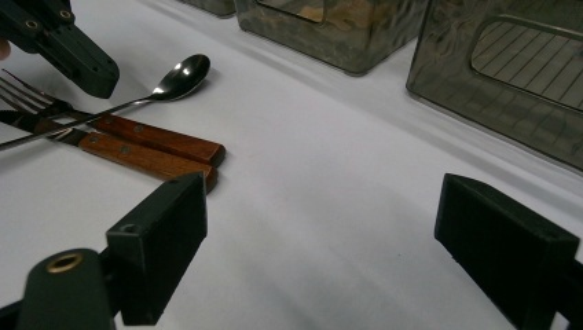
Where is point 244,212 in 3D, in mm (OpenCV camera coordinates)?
(-24, 24, 154)

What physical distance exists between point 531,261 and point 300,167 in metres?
0.121

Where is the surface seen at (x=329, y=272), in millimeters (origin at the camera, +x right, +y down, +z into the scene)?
(16, 47, 129)

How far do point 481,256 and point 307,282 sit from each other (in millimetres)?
73

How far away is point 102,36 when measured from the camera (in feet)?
1.023

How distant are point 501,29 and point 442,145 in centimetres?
15.9

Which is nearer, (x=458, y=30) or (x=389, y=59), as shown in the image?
(x=458, y=30)

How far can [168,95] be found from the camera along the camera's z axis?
221 mm

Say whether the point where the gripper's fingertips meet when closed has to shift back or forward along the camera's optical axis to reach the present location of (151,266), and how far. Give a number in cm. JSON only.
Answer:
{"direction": "back", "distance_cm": 4.9}

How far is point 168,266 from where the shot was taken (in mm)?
71

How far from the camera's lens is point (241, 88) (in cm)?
22.8

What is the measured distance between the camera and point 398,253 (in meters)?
0.133

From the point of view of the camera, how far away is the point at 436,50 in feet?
0.573

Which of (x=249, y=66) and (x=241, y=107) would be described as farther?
(x=249, y=66)

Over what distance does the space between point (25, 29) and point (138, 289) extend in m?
0.191

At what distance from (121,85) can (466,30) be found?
24.8 centimetres

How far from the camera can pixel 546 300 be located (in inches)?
2.38

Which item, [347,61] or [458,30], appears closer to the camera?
[458,30]

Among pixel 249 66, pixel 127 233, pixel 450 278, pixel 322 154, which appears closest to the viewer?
pixel 127 233

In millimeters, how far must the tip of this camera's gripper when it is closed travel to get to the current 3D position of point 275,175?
59

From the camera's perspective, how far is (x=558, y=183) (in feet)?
0.493

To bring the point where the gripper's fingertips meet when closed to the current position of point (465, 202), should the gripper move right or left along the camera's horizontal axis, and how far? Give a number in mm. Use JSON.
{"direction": "right", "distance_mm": 37}

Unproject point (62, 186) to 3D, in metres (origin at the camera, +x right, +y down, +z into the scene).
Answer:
(-0.135, 0.013, 0.175)

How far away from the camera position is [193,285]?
0.130 meters

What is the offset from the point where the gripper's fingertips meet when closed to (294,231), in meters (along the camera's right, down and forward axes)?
(-0.007, 0.026, 0.032)

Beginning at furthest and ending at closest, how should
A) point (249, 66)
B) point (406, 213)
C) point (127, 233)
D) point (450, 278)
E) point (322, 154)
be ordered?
point (249, 66) > point (322, 154) > point (406, 213) > point (450, 278) > point (127, 233)

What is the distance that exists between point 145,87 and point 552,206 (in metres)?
0.274
